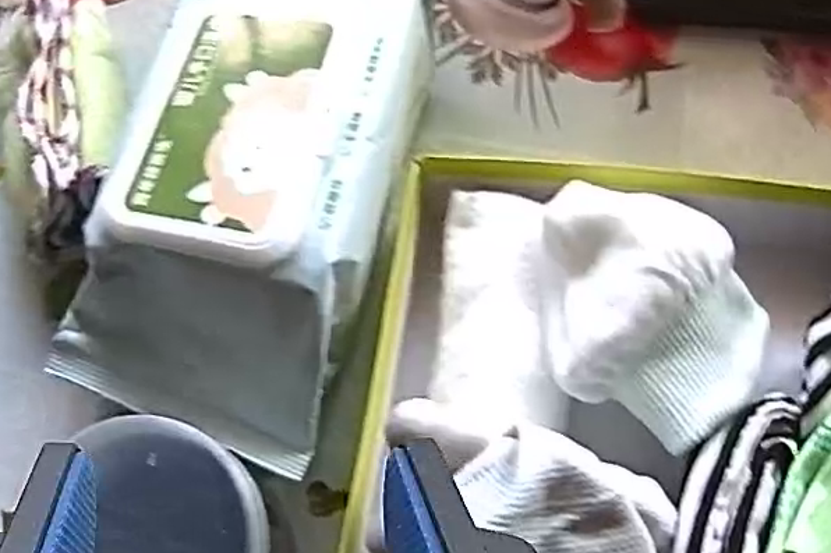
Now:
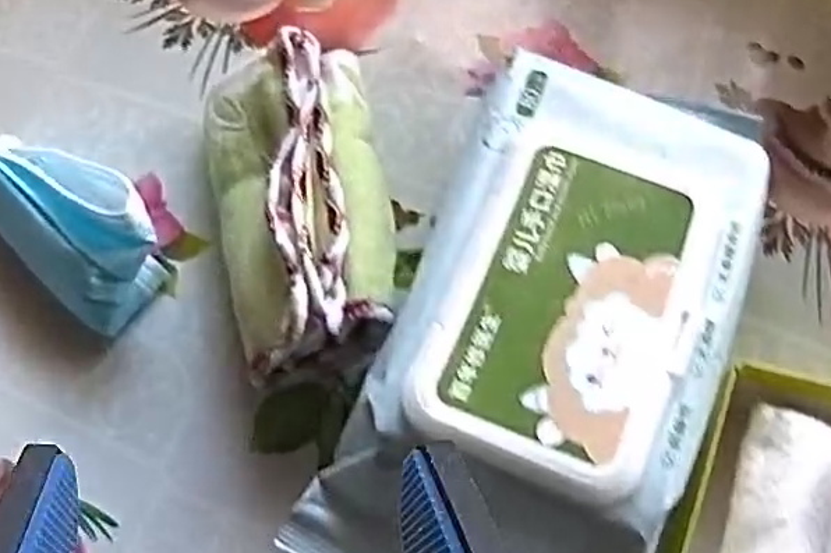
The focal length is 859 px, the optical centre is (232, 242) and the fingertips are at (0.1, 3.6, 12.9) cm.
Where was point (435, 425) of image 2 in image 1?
[126, 230]
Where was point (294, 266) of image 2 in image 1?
[36, 150]
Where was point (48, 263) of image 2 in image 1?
out of view
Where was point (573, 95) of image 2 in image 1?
out of view
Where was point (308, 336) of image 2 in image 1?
[56, 203]
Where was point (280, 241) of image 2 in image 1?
[26, 135]
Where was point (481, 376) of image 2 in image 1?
[157, 185]
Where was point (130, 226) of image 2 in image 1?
out of view
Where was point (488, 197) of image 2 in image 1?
[166, 61]
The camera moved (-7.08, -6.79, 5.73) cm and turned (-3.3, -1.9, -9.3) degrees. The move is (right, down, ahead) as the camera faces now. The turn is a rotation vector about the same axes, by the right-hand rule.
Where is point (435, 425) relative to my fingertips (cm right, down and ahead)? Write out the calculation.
In image 1: (126, 230)
Lens distortion: small
Without the rotation = (126, 230) rotated by (3.3, 1.9, 9.3) degrees = (162, 166)
Parallax in x = 162 - 435 = -273 px
Pixels from centre = 162 - 232 = -70 px
Depth = (focal length · move right - pixels from centre · move ahead) / parallax = (859 · (-7.08) - (-70) · 5.73) / (-273) = (-6081.72 - (-401.1)) / (-273) = -5680.62 / (-273) = 20.8 cm
Right of the camera ≈ 5.1 cm
Down from the camera ≈ 4.6 cm
From the fingertips = (right, down, depth) - fingertips = (5.1, 4.6, 20.8) - (0.1, 3.6, 12.9) = (5.0, 1.0, 7.9) cm
Is that point where the fingertips would close? no
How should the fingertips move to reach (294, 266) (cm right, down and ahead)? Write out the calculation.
In image 1: (36, 150)
Lens distortion: small
Without the rotation = (36, 150) rotated by (3.3, 1.9, 9.3) degrees = (85, 72)
Parallax in x = 85 - 294 = -209 px
Pixels from centre = 85 - 232 = -147 px
Depth = (focal length · move right - pixels from centre · move ahead) / parallax = (859 · (-7.08) - (-147) · 5.73) / (-209) = (-6081.72 - (-842.31)) / (-209) = -5239.41 / (-209) = 25.1 cm
Right of the camera = (x - centre x) · depth / focal length = (294 - 232) · 25.1 / 859 = 1.8 cm
Down from the camera = (y - centre y) · depth / focal length = (266 - 242) · 25.1 / 859 = 0.7 cm
From the fingertips = (right, down, depth) - fingertips = (1.8, 0.7, 25.1) - (0.1, 3.6, 12.9) = (1.7, -2.9, 12.2) cm
Is that point where the fingertips would close? no
